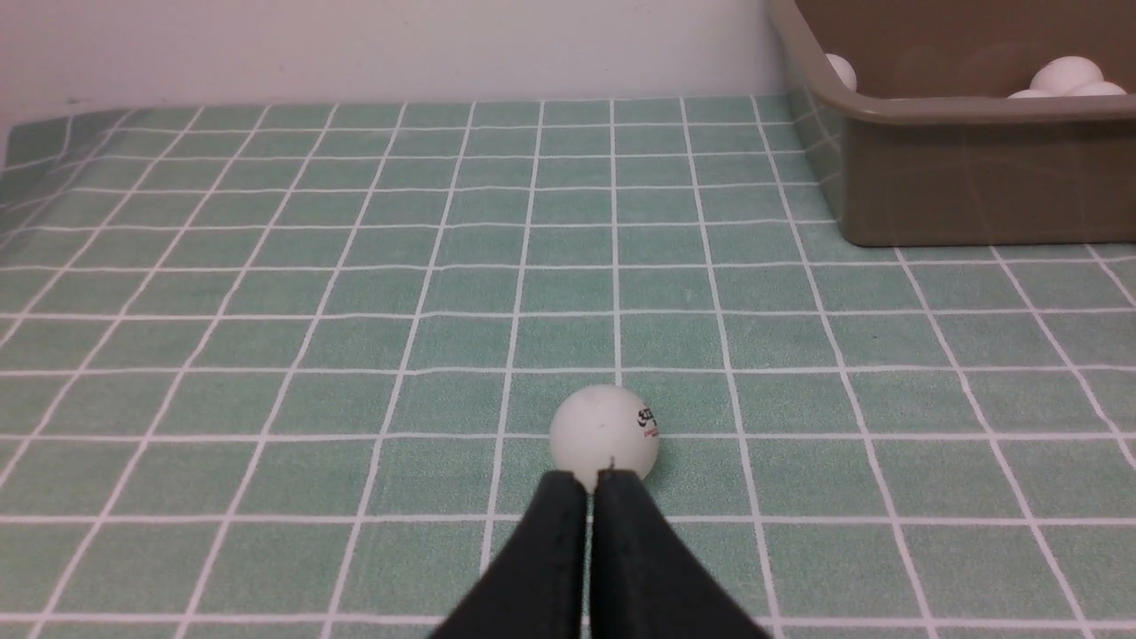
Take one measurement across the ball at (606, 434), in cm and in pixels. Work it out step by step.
Real size ~ 3.8 cm
Edges: (551, 450), (655, 420)
Size in pixels = sqrt((655 - 551)**2 + (450 - 420)**2) = 108 px
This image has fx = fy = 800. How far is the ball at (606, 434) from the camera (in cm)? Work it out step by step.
Distance from the camera = focal length * real size / size in pixels = 800 * 3.8 / 108 = 28.1 cm
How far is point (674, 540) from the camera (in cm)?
9.3
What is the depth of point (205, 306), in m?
0.374
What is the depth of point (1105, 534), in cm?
26.4
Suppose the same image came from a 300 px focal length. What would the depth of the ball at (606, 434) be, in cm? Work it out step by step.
Distance from the camera = focal length * real size / size in pixels = 300 * 3.8 / 108 = 10.6 cm
